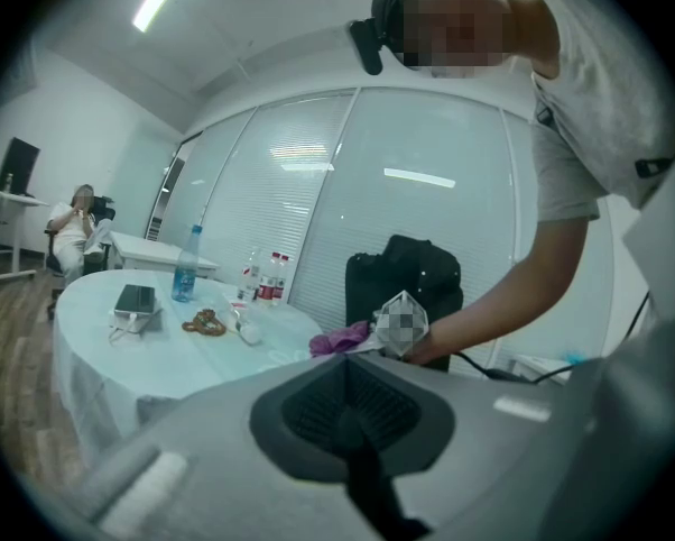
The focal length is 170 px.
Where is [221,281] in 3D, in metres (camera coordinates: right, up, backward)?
(-0.850, -0.077, -1.097)

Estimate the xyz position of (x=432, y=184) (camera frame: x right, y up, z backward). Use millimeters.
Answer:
(513, 467, -794)

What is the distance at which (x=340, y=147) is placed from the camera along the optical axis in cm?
96.4

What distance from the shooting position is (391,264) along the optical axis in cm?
60.1

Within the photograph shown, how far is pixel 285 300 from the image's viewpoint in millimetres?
913

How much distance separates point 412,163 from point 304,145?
74.9 cm

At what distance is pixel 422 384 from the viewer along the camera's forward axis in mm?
63

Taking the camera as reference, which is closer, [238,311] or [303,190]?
[238,311]

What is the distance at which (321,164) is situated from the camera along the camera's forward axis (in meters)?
0.98

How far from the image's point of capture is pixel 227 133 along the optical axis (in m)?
1.39

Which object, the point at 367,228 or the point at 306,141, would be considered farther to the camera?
the point at 306,141

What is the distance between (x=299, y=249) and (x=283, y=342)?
2.061 ft

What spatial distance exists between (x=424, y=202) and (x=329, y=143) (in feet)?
2.44

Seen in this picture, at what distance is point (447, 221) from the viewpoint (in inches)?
29.84

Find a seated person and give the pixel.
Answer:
(75,228)

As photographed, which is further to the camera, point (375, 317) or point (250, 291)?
point (250, 291)

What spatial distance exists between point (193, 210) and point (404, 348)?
201.0 cm

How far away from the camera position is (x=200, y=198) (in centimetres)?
132.2
